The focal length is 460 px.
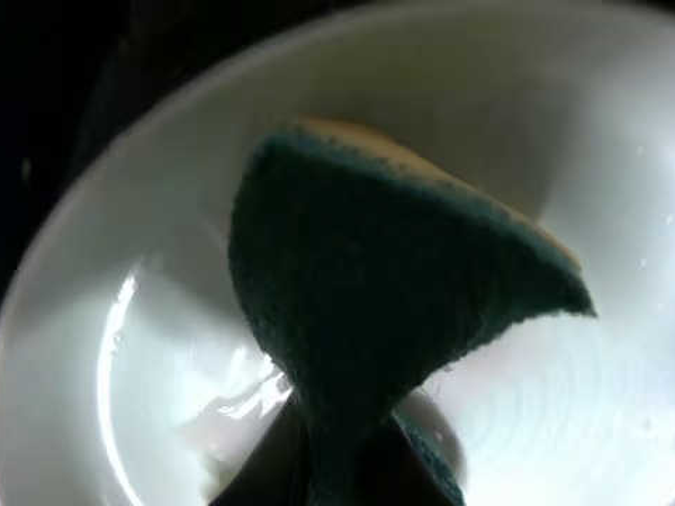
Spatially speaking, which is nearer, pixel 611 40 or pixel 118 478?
pixel 611 40

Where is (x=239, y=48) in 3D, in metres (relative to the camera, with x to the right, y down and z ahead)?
(-0.017, -0.036, 0.081)

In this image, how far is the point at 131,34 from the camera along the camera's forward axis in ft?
0.256

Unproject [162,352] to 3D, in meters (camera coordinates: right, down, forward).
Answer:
(-0.040, 0.023, 0.104)

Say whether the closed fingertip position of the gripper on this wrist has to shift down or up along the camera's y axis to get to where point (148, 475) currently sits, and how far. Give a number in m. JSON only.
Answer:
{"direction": "down", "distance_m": 0.022}

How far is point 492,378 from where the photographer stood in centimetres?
11.4

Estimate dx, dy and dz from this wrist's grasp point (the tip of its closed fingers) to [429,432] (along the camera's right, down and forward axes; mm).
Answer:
(25, 12, 20)

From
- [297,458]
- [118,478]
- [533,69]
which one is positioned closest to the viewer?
[297,458]

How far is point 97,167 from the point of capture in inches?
3.38

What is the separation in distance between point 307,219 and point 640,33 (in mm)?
70

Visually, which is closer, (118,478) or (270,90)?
(270,90)

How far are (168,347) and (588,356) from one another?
10.4 cm

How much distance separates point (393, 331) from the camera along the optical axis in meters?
0.079

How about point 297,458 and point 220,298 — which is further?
point 220,298

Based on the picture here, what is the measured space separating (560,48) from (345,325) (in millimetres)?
66

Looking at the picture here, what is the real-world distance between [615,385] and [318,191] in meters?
0.098

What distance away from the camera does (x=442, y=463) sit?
117mm

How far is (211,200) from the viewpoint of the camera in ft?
0.308

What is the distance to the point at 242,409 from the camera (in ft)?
0.353

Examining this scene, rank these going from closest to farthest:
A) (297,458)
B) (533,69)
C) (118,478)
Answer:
(297,458), (533,69), (118,478)

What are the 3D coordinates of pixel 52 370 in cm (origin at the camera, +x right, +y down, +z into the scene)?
(-6.3, 2.6, 9.9)

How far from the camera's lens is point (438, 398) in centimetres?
11.3

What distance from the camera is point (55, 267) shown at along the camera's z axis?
92mm

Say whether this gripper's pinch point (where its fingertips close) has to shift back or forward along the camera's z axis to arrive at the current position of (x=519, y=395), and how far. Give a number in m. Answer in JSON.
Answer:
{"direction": "forward", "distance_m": 0.023}

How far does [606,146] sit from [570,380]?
0.196ft

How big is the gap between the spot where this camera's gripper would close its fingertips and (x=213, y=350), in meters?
0.031
